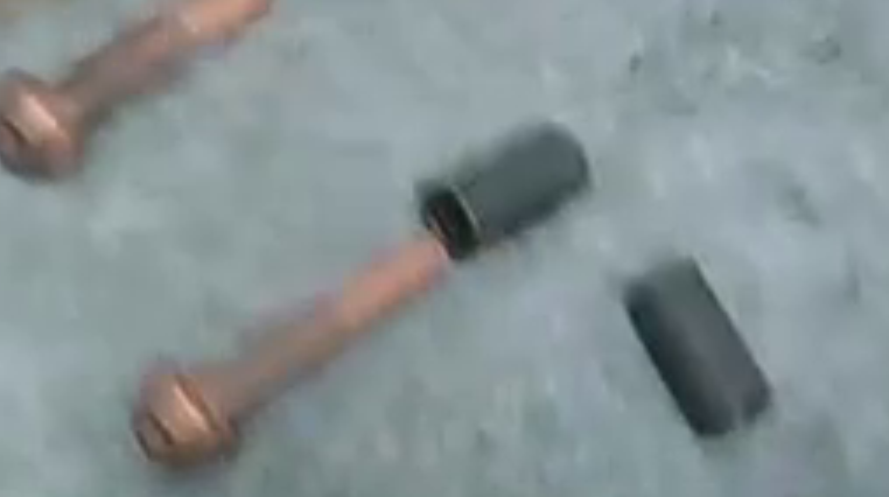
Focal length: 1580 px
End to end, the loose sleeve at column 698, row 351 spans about 3.9 centimeters.
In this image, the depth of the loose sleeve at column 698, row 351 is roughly 32.6 centimeters.
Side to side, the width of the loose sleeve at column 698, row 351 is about 1.8 centimeters.
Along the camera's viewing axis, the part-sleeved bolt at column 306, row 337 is 30.1 centimeters out.
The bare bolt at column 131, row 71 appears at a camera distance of 31.3 centimeters.
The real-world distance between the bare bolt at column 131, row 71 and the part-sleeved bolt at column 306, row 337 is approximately 6.6 centimeters.
